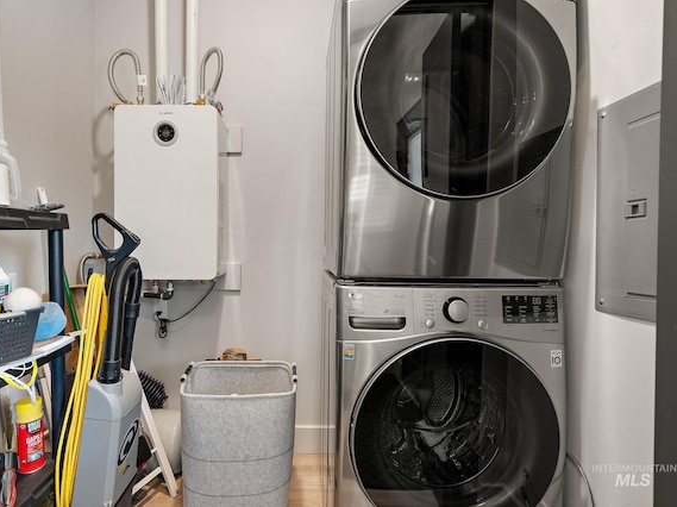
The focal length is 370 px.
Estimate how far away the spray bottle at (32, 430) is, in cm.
94.8
